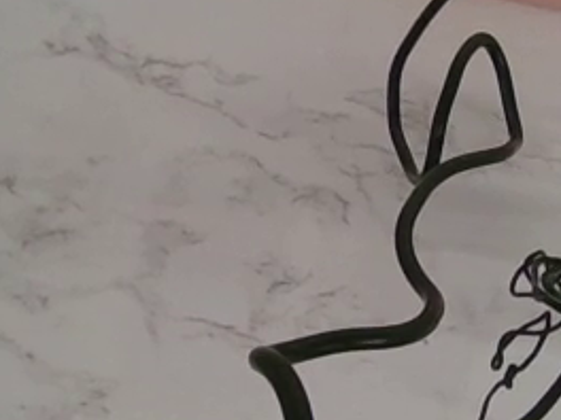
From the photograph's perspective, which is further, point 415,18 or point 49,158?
point 415,18

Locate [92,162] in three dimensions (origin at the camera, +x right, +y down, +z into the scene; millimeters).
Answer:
(-81, -20, 362)

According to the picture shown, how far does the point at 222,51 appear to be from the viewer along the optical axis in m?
0.384

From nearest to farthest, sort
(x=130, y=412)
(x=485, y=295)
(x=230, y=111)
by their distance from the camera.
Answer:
(x=130, y=412), (x=485, y=295), (x=230, y=111)

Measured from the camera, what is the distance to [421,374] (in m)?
0.333

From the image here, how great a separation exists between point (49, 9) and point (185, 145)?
94 millimetres

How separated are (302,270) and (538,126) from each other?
5.05 inches

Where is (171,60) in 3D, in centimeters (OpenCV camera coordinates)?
(-5.0, -6.8, 38.1)

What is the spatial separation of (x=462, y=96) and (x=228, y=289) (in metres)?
0.140

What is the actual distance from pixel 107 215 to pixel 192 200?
0.036m

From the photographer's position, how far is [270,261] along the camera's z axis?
1.143ft

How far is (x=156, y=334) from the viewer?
336 mm

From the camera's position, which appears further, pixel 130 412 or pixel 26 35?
pixel 26 35

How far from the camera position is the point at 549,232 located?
1.172 feet

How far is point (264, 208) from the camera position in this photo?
14.04 inches

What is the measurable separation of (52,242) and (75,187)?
1.03 inches

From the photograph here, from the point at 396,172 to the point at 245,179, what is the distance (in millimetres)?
66

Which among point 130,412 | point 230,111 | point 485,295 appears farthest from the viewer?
point 230,111

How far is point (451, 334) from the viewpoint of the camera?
34.0 centimetres

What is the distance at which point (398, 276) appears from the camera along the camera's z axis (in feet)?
1.141

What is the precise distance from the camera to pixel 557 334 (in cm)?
34.2

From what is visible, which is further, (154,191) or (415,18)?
(415,18)

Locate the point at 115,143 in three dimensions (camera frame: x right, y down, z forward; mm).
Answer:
(-72, -29, 366)
